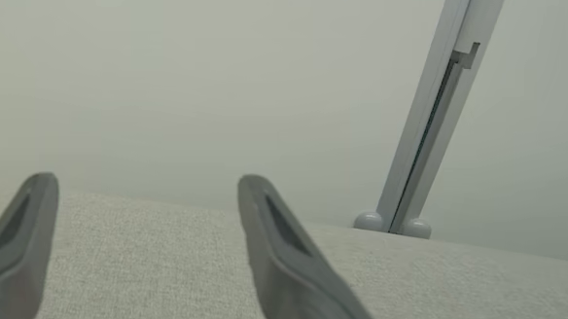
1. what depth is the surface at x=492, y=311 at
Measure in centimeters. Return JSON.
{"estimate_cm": 37.3}
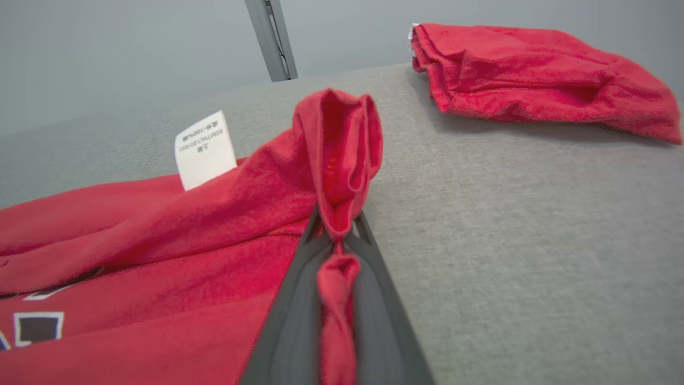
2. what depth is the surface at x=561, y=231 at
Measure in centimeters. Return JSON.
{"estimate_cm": 12.5}
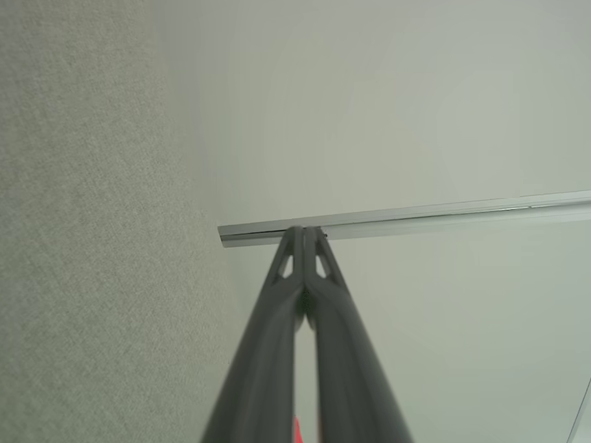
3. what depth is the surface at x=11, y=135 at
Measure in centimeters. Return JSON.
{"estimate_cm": 16.2}
